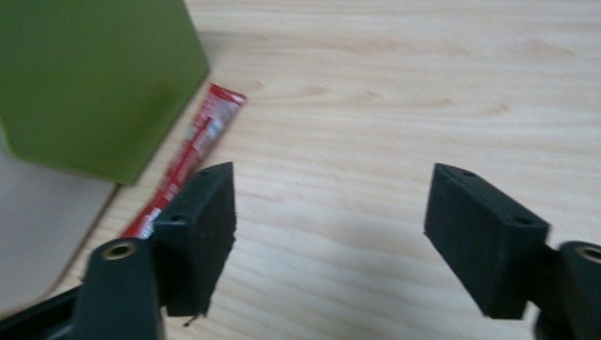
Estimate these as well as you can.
Operator: How far is the point at column 459, row 88 from where the picture was taken?
Options: 21.9 cm | 10.0 cm
Robot: 21.9 cm
Operator: Depth of the point at column 545, row 134 from the viewer?
Options: 9.8 cm | 18.7 cm | 5.1 cm | 35.7 cm
Robot: 18.7 cm
Operator: Check if the point at column 508, row 266 is closer to camera than the point at column 34, row 106.
Options: Yes | No
Robot: Yes
Operator: How far would I have to move to get from the point at column 459, row 88 to the point at column 442, row 45 in a straight line?
Options: 10.7 cm | 7.4 cm | 5.2 cm
Robot: 5.2 cm
Operator: Which lies at a shorter distance from the camera: the point at column 442, row 45 or the point at column 24, row 177?
Options: the point at column 24, row 177 | the point at column 442, row 45
Robot: the point at column 24, row 177
Operator: I'd like to know the distance between the point at column 34, row 106 and the point at column 545, row 134.
Options: 2.5 cm | 5.5 cm | 12.0 cm | 26.2 cm
Robot: 26.2 cm
Operator: Find the distance between the point at column 469, row 186 and the camera.
Options: 37.5 cm | 18.0 cm | 8.6 cm
Robot: 8.6 cm
